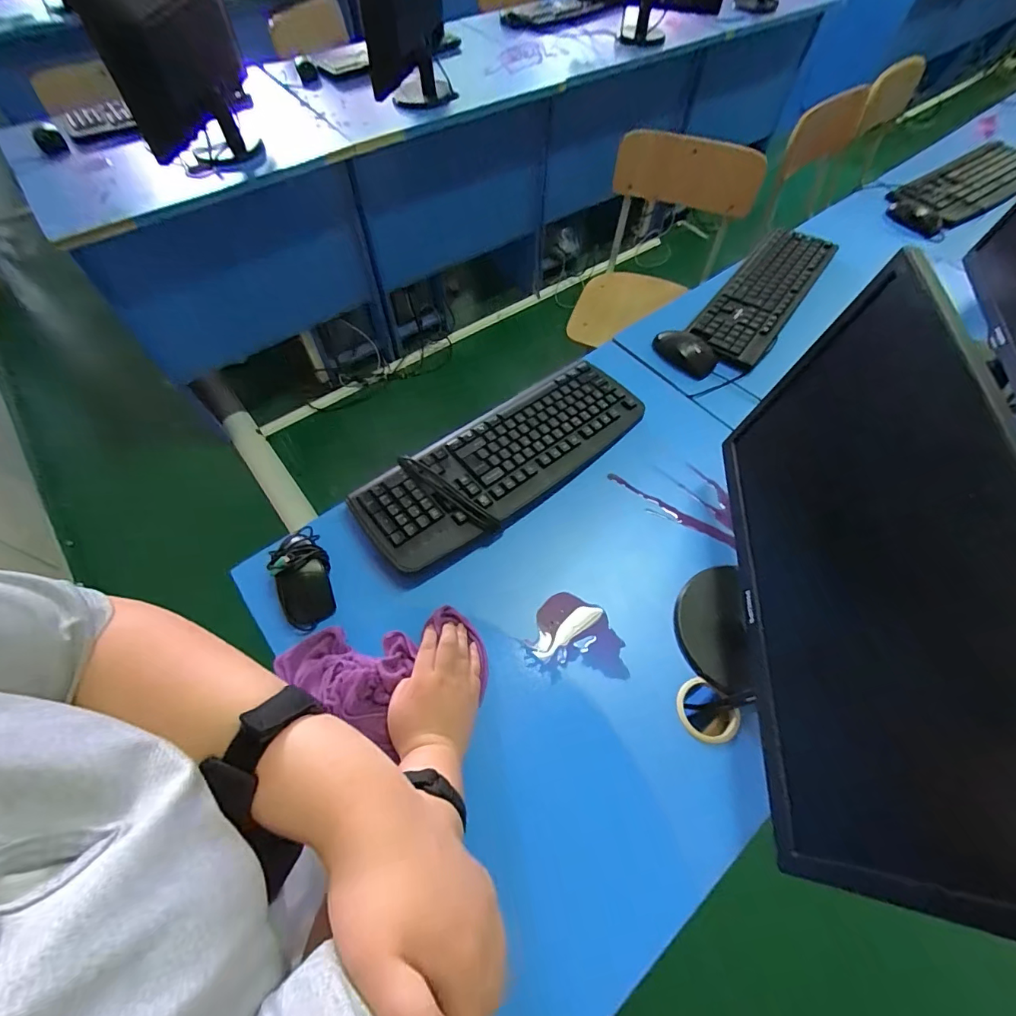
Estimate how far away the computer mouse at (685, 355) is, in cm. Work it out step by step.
Opposite edges: (656, 335), (714, 368)
Physical span: about 11.6 cm
Span in pixels = sqrt((714 - 656)^2 + (368 - 335)^2) = 67 px
Focal length: about 470 px
Depth = focal length * physical span / span in pixels = 470 * 11.6 / 67 = 81.4 cm
